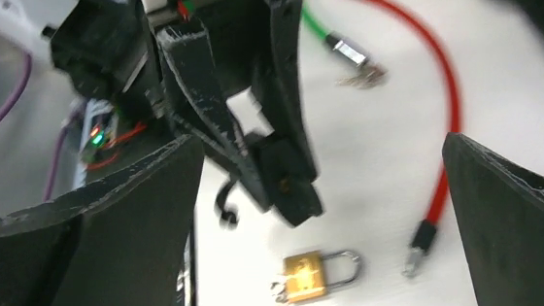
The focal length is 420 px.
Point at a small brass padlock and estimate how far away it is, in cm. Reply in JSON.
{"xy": [304, 272], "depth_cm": 35.3}
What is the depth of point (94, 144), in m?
0.460
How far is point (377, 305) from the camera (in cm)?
33.8
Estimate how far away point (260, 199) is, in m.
0.247
